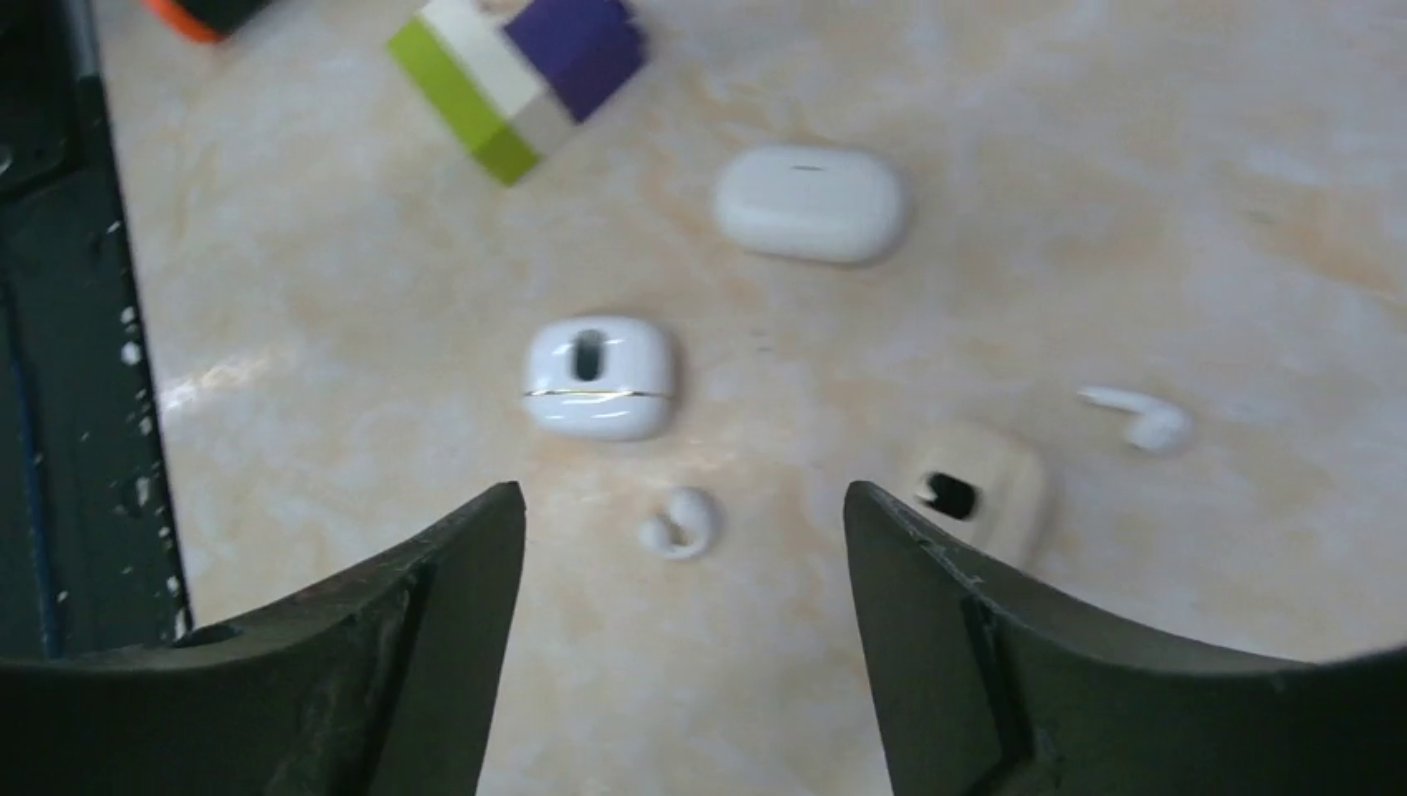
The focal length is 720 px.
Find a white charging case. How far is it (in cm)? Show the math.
Position in the image: (598, 373)
Opposite edges: (525, 378), (674, 378)
Apparent size = 674 − 525 = 149 px
True size ≈ 5.4 cm
Distance = focal length × true size / apparent size = 720 × 5.4 / 149 = 26.1 cm
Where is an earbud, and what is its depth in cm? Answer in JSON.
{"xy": [1160, 430], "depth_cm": 23.1}
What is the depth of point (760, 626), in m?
0.255
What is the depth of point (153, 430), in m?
0.316
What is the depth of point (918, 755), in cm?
10.5
